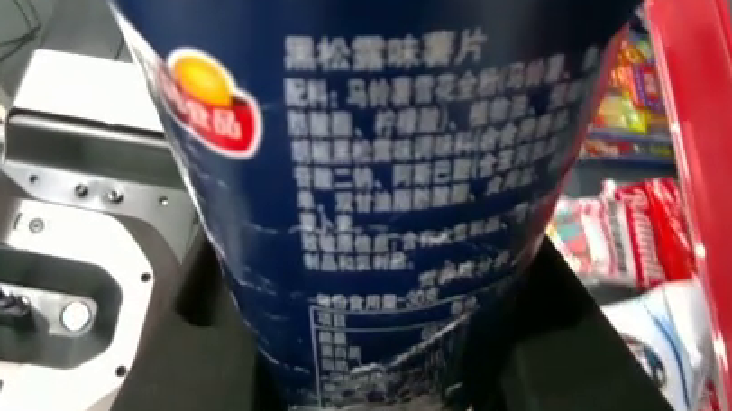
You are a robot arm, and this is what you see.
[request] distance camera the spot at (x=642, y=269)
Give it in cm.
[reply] 63.9cm
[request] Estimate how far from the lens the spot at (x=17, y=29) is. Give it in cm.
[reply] 131.0cm
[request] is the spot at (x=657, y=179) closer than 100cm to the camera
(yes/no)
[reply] Yes
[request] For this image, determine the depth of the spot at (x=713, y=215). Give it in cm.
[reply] 29.0cm
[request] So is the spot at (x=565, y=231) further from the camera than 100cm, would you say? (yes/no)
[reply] No
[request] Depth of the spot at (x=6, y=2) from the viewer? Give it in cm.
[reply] 134.3cm
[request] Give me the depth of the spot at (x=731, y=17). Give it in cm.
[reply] 30.7cm
